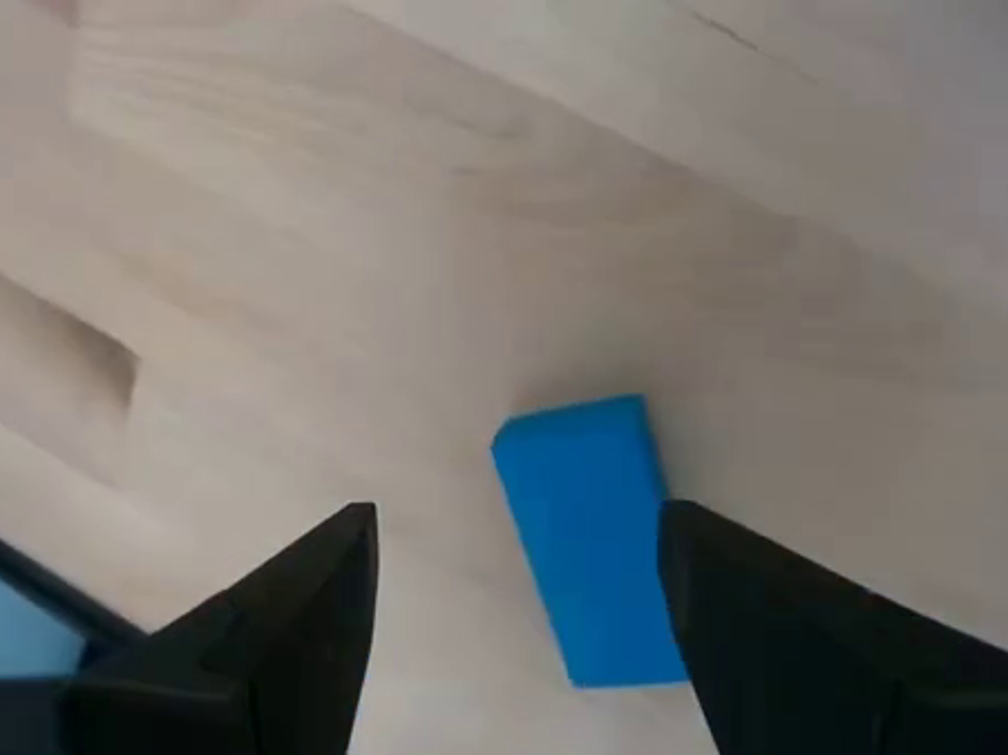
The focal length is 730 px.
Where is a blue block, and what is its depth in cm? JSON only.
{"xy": [591, 537], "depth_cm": 14.0}
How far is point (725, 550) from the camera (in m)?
0.085
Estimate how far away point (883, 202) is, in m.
0.116
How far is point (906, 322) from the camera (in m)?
0.121
